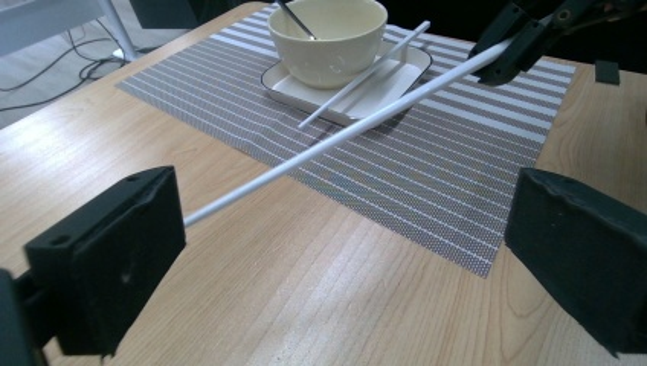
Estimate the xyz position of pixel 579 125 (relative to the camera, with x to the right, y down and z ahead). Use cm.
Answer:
(23.3, -5.2, 29.9)

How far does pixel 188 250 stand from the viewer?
0.772ft

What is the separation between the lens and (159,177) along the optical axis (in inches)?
3.04

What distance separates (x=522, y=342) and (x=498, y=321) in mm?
15

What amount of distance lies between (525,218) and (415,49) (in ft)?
1.12

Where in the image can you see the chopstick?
(344, 133)

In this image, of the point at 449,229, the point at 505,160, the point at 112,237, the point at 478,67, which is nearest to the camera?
the point at 112,237

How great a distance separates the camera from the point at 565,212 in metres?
0.07

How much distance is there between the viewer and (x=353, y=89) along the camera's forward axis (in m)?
0.35

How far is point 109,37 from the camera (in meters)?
1.88

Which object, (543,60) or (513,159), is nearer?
(513,159)

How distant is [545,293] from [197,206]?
247 mm

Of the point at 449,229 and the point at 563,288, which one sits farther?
the point at 449,229

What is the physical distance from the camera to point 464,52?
40.1 cm

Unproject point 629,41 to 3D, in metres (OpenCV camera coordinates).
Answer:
(0.353, -0.163, 0.381)

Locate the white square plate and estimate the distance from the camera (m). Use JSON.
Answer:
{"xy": [397, 72], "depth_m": 0.375}

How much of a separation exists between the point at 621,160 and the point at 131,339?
38.1 centimetres

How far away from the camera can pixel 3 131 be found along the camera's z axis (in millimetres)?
350

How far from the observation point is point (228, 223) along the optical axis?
24.9 cm

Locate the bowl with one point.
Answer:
(328, 38)
